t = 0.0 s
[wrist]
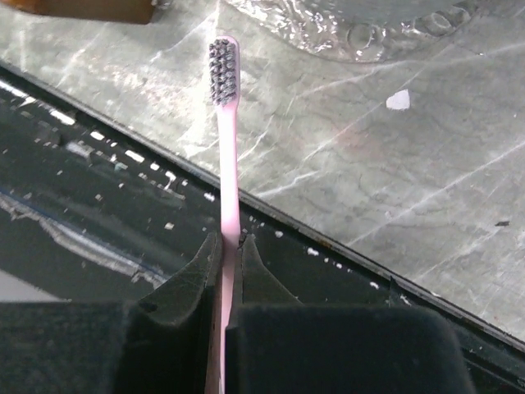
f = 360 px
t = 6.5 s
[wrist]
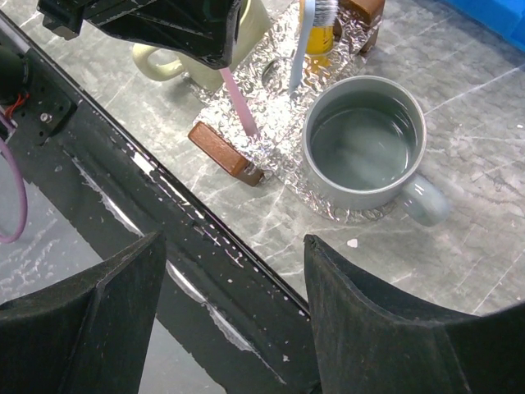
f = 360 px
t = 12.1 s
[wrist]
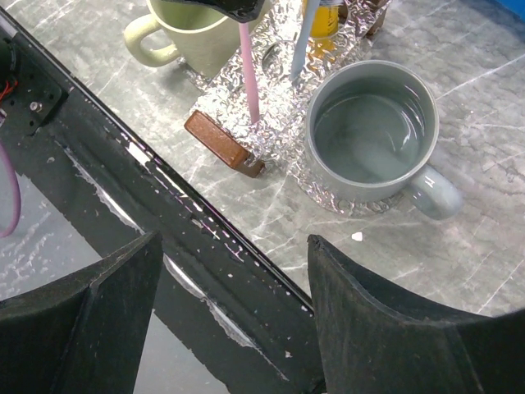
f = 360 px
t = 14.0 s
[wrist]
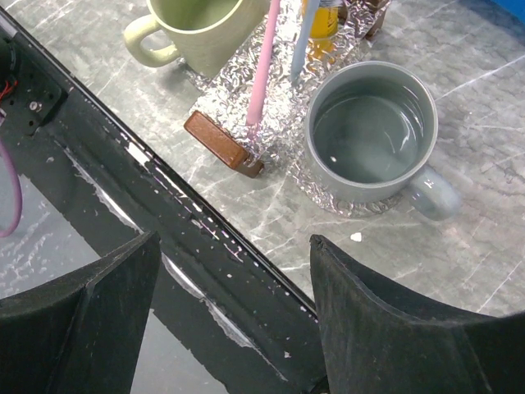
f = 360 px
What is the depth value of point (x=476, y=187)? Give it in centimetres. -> Looks like 31.8 cm.
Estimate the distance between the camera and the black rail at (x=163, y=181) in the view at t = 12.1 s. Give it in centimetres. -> I'd estimate 37.5 cm.
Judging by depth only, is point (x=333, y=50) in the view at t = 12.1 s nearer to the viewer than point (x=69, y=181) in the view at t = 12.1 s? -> Yes
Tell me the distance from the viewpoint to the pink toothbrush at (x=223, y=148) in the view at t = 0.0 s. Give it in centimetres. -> Its depth is about 12.3 cm.
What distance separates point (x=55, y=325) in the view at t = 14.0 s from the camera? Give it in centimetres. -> That's 6.8 cm.
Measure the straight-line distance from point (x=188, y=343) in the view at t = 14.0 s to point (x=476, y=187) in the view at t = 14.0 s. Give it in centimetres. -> Roughly 30.7 cm in a straight line.
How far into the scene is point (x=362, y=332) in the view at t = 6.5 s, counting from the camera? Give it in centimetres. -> It's about 7.2 cm away.
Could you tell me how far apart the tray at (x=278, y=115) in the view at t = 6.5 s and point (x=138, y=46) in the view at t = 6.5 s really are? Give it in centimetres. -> Best guess: 14.5 cm.
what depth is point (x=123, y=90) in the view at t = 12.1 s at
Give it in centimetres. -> Point (x=123, y=90) in the view at t = 12.1 s sits about 39.2 cm away.
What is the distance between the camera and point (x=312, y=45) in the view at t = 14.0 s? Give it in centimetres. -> I'd estimate 28.8 cm.
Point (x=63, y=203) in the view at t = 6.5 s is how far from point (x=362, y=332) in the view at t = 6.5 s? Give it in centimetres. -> Roughly 42.7 cm in a straight line.
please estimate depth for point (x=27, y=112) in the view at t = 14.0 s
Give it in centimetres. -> Somewhere near 40.4 cm.
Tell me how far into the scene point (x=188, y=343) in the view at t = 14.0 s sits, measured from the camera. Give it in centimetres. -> 35.7 cm from the camera.
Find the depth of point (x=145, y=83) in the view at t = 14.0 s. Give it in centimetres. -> It's about 38.7 cm away.
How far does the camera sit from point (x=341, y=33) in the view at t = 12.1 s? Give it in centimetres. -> It's 28.1 cm away.
